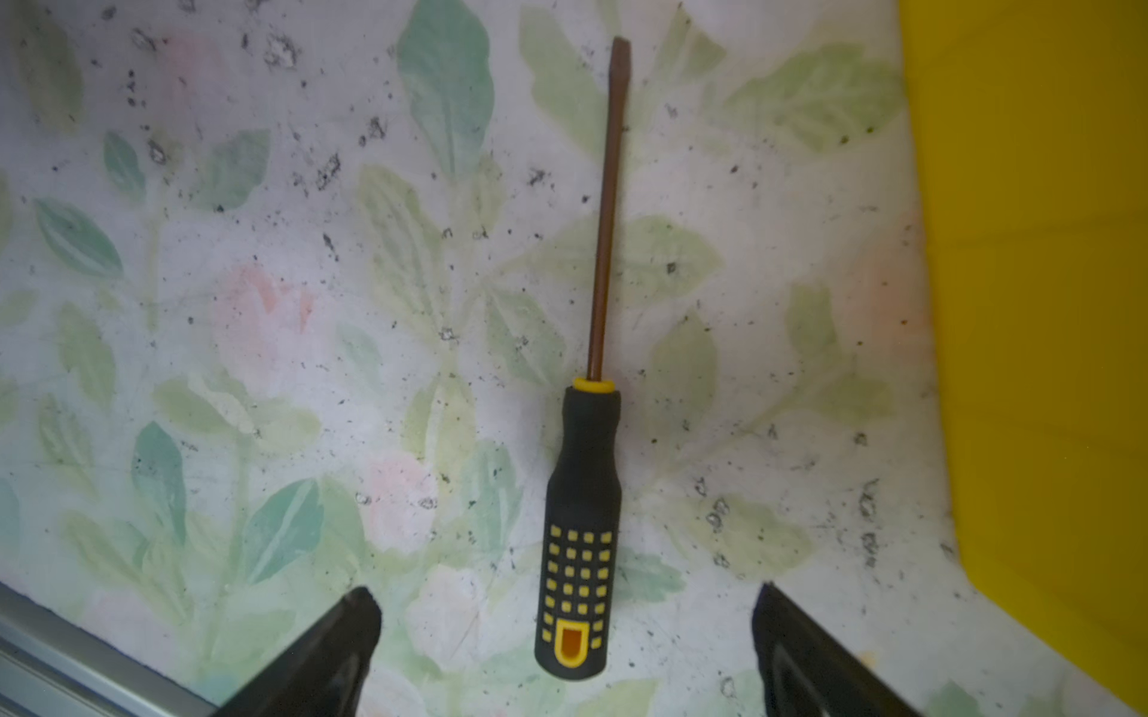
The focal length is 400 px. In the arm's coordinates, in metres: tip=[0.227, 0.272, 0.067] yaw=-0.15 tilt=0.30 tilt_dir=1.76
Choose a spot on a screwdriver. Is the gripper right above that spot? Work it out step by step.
Screwdriver: pixel (583, 491)
Going straight down, the gripper lands at: (572, 512)
Offset right in the picture ≈ 0.004 m
Offset up in the picture ≈ 0.007 m
Picture right, in the arm's axes = (cos(yaw), sin(yaw)) = (cos(-0.15), sin(-0.15)) = (0.989, -0.149)
Picture up, in the arm's axes = (-sin(yaw), cos(yaw)) = (0.149, 0.989)
Move = offset right × picture right + offset up × picture up = 0.004 × (0.989, -0.149) + 0.007 × (0.149, 0.989) = (0.005, 0.006) m
Target = tip + move = (0.227, 0.272) + (0.005, 0.006) = (0.232, 0.278) m
Length of the move = √(0.005² + 0.006²) = 0.008 m
Lined up (within 0.02 m)? 0.008 < 0.02, so yes
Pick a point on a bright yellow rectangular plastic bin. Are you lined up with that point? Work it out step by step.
Bright yellow rectangular plastic bin: pixel (1026, 78)
Going straight down, the gripper lands at: (572, 512)
Offset right in the picture ≈ 0.092 m
Offset up in the picture ≈ 0.106 m
Picture right, in the arm's axes = (cos(yaw), sin(yaw)) = (cos(-0.15), sin(-0.15)) = (0.989, -0.149)
Picture up, in the arm's axes = (-sin(yaw), cos(yaw)) = (0.149, 0.989)
Move = offset right × picture right + offset up × picture up = 0.092 × (0.989, -0.149) + 0.106 × (0.149, 0.989) = (0.107, 0.091) m
Target = tip + move = (0.227, 0.272) + (0.107, 0.091) = (0.334, 0.363) m
Length of the move = √(0.107² + 0.091²) = 0.140 m
Lined up (within 0.02 m)? 0.140 ≥ 0.02, so no
